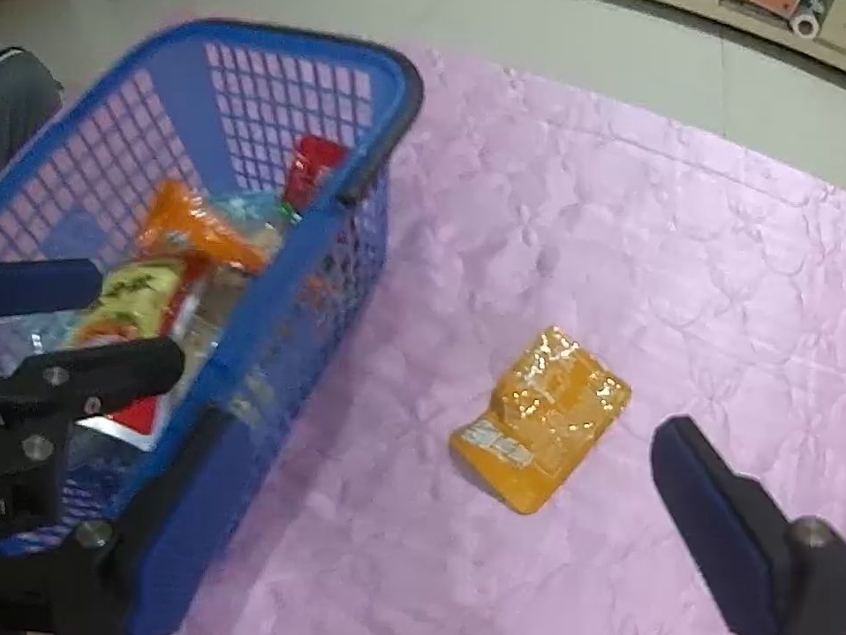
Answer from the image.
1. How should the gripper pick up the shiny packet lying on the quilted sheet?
Close the fingers gently around its sides and lift slowly, so the packet isn't crushed or torn.
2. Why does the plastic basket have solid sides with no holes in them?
The basket's sides aren't solid; they have a grid of open holes.
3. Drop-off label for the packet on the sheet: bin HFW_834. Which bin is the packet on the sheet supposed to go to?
It should go to bin HFW_834.
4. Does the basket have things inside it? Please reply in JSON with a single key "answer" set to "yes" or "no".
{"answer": "yes"}
5. How far off is the pink cloth at (714,290) from whoever took this picture, in centimeters? Digits only.
32.3
